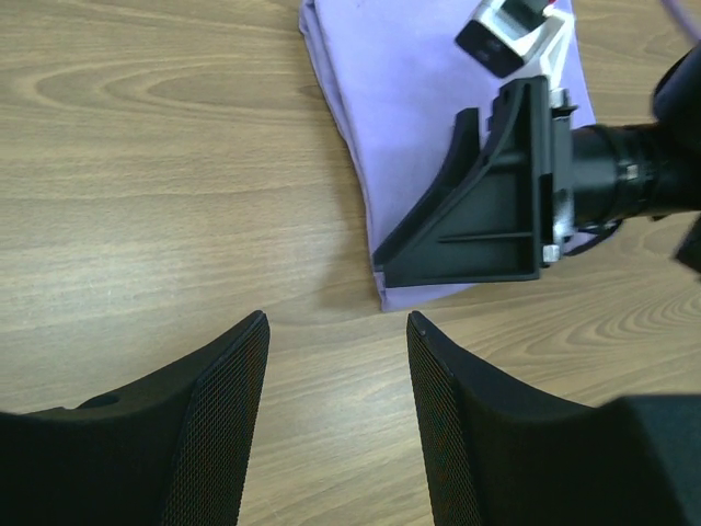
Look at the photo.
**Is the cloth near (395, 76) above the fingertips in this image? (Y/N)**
Y.

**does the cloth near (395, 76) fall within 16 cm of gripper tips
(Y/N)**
N.

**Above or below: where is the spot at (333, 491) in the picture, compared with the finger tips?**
Below.

